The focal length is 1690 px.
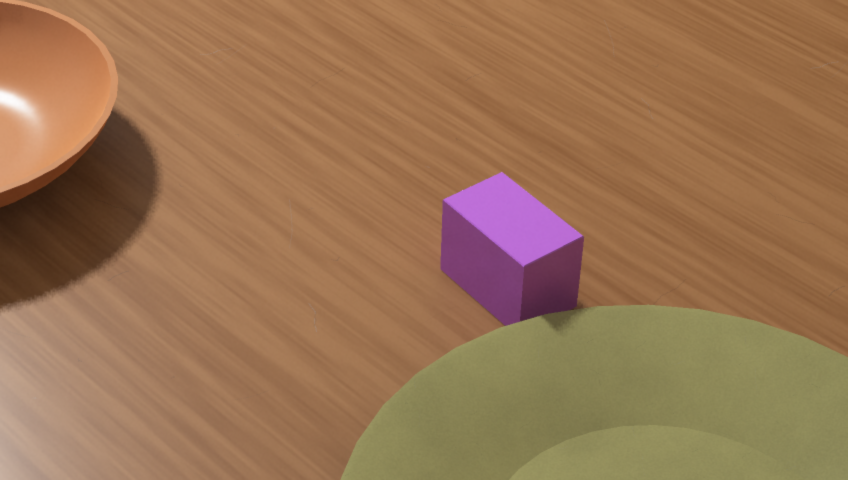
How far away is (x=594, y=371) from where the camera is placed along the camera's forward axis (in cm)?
60.2

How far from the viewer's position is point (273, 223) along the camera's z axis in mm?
678

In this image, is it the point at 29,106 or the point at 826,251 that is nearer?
the point at 826,251

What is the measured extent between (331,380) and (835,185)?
9.32 inches

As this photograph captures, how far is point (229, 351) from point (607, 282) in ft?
0.49

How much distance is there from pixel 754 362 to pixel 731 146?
14.8cm

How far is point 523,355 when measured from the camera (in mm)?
602

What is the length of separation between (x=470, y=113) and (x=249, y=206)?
0.370 ft

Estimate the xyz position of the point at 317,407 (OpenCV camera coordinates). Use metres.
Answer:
(-0.038, 0.060, 0.601)

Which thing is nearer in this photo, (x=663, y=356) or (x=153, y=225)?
(x=663, y=356)

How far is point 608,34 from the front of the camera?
78.8 centimetres

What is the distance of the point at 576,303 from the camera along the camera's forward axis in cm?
64.3

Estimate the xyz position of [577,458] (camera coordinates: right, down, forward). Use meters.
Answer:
(0.053, 0.075, 0.580)

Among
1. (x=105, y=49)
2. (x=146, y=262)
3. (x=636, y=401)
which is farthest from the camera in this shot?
(x=105, y=49)

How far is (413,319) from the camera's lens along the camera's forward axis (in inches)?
25.09

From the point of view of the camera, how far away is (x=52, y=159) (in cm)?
69.5

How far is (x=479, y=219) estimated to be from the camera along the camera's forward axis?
62.7cm

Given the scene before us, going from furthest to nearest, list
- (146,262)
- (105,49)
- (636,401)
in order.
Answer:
(105,49) > (146,262) > (636,401)

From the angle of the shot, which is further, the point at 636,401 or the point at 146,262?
the point at 146,262

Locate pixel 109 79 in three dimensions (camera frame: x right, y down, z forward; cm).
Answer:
(-13.0, -6.6, 69.9)

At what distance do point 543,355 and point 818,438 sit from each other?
99mm

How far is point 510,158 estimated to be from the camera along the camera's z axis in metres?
0.71

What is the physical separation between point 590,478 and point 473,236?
0.11 metres
